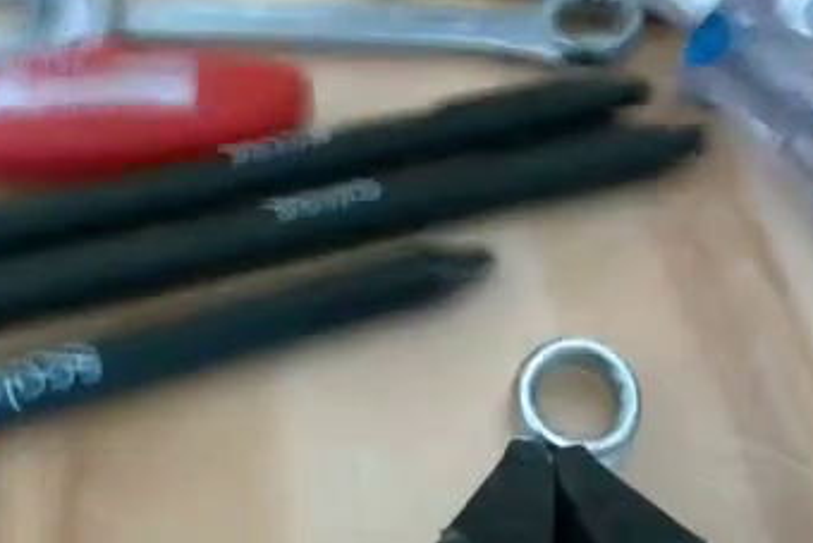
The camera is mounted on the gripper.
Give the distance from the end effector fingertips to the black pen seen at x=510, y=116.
7.3 centimeters.

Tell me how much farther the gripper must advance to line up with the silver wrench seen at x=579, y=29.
8.3 centimeters.

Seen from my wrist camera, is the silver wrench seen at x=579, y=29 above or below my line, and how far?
Up: 6.1 centimeters.

